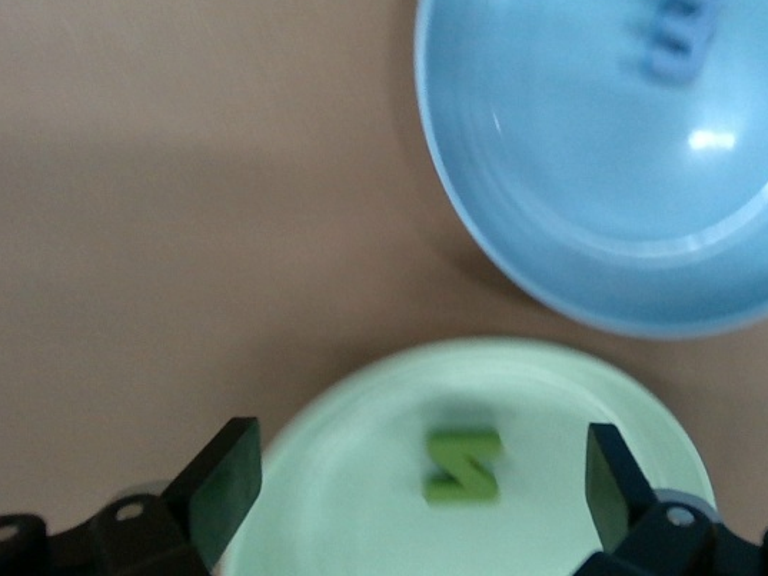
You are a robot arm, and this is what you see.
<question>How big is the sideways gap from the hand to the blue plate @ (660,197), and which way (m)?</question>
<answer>0.092m to the right or so.</answer>
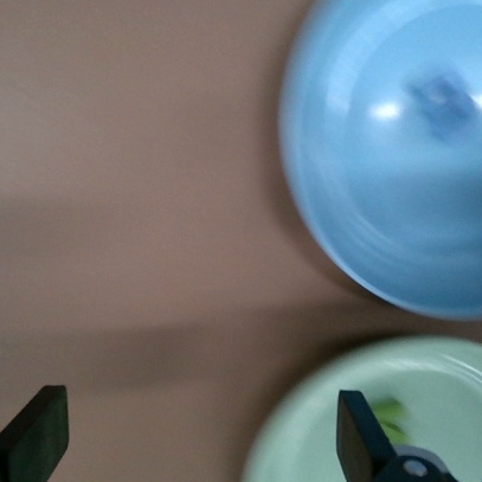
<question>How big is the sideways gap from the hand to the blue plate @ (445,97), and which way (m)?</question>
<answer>0.124m to the right or so.</answer>
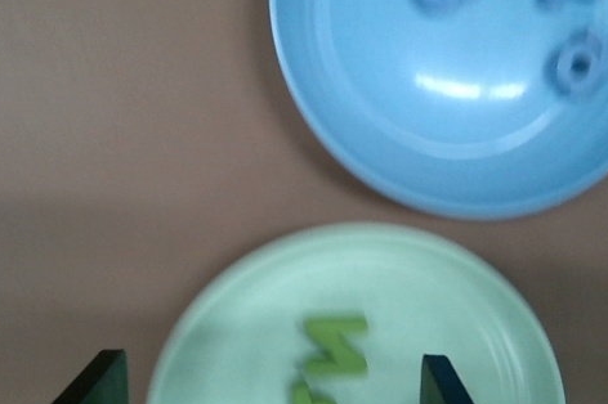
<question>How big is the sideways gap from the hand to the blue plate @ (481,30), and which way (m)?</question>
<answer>0.097m to the right or so.</answer>
